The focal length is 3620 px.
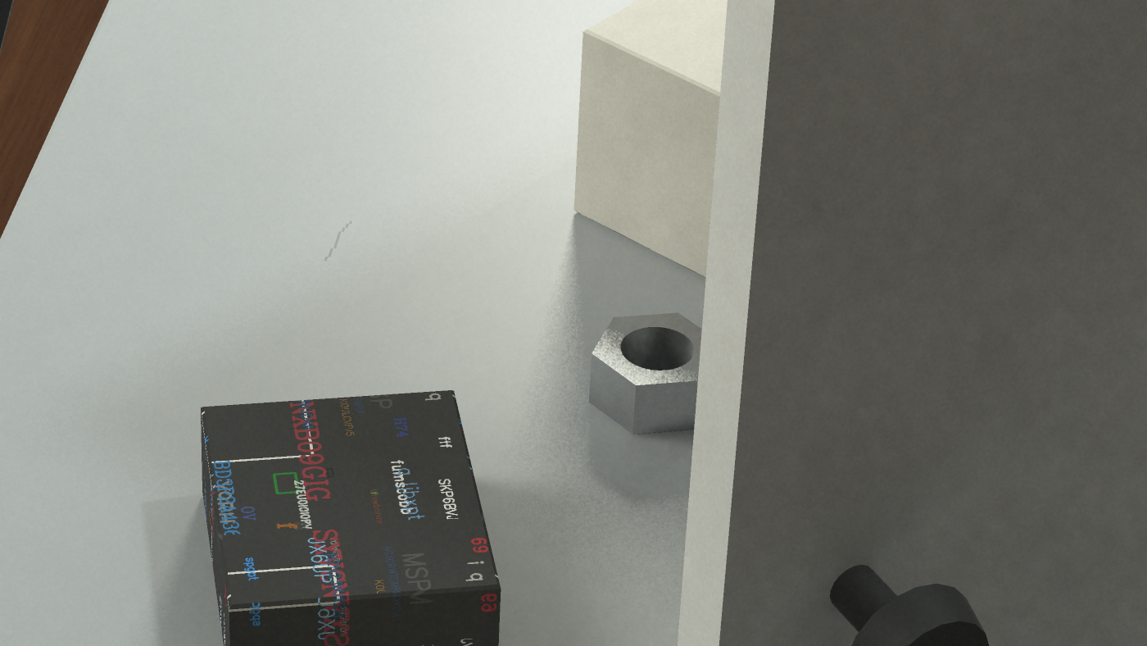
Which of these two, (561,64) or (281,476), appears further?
(561,64)

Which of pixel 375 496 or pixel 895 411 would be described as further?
pixel 375 496

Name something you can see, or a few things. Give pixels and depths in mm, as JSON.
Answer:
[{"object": "box", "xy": [347, 524], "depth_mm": 909}]

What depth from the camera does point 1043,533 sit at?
2.299 feet

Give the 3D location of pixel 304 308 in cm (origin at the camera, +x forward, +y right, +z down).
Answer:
(103.5, -7.7, -0.4)

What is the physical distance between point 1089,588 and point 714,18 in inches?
14.51

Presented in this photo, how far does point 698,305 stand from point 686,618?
1.214ft

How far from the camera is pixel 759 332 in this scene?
24.83 inches

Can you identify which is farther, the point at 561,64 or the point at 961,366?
the point at 561,64

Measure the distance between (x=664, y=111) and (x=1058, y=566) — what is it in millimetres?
352

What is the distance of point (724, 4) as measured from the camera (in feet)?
3.475

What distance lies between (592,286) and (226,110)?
0.471 ft

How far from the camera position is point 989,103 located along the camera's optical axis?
62.9cm

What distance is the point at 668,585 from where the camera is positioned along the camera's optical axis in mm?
941

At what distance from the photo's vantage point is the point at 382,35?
1159 mm

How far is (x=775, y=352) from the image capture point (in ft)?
2.085

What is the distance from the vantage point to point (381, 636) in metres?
0.895

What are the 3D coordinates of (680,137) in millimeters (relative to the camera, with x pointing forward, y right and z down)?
(1037, 31, -53)
